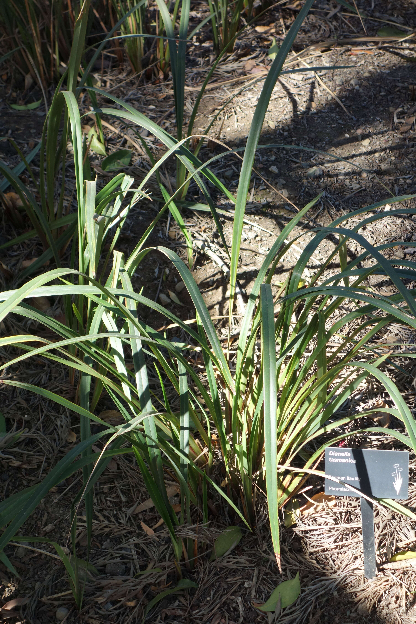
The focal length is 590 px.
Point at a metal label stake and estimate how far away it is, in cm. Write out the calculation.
Pixel: (367, 483)
Opposite edges: (363, 449), (375, 575)
Size in the image = sqrt((375 - 363)^2 + (575 - 449)^2) = 127 px
Real size: about 15.0 cm
Distance from the camera = focal length * real size / size in the image = 590 * 15.0 / 127 = 69.7 cm
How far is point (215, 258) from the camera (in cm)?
94.8
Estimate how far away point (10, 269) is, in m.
0.921
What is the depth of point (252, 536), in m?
0.716
